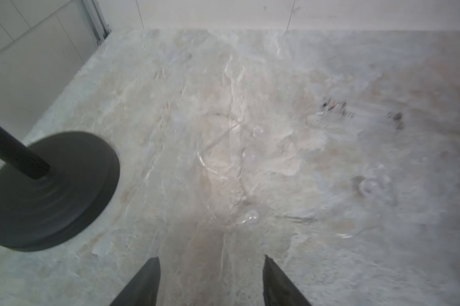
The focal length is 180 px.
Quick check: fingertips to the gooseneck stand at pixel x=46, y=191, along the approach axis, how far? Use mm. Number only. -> 70
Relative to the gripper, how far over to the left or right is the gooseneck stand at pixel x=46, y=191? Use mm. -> left: 149
